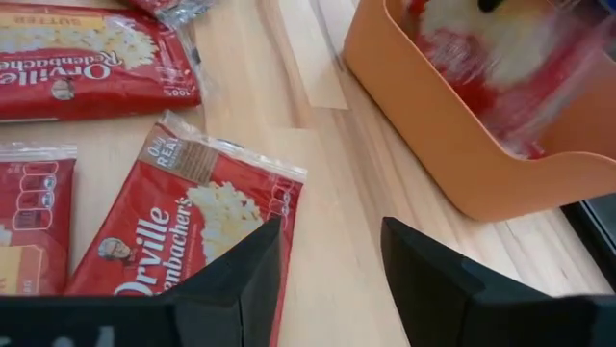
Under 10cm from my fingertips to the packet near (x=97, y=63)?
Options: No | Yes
No
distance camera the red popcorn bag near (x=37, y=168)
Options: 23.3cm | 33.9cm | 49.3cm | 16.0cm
16.0cm
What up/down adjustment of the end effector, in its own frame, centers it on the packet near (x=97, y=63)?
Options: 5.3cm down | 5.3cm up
5.3cm up
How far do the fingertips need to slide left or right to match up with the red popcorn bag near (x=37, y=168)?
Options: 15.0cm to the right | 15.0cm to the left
15.0cm to the left
